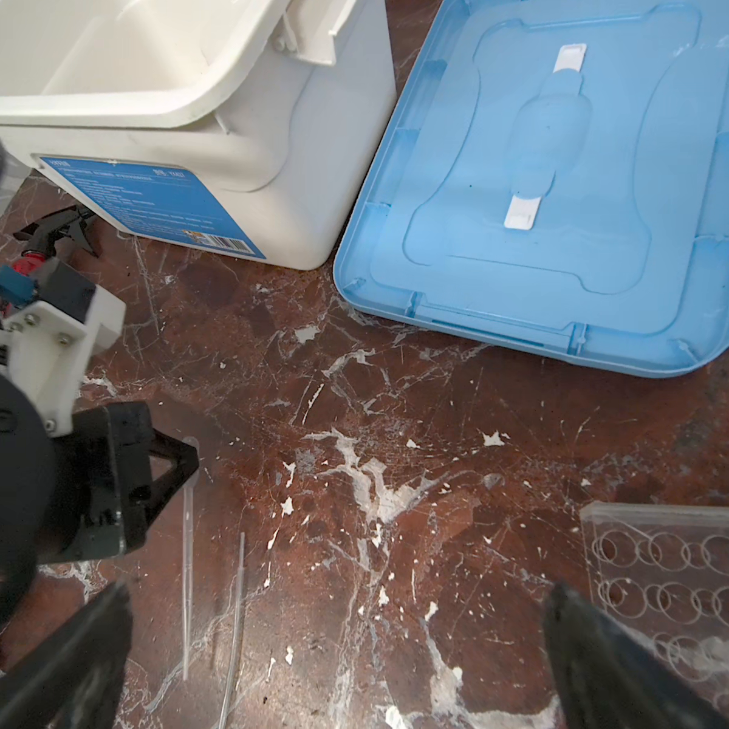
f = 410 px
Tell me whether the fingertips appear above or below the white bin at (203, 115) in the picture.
The fingertips appear below the white bin at (203, 115) in the picture.
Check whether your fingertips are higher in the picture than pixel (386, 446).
No.
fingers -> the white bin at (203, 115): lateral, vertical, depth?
2.2 inches left, 3.9 inches up and 6.3 inches forward in the gripper frame.
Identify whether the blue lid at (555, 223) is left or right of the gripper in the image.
Looks like right.
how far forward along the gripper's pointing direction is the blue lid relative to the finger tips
Looks like 9.1 inches.
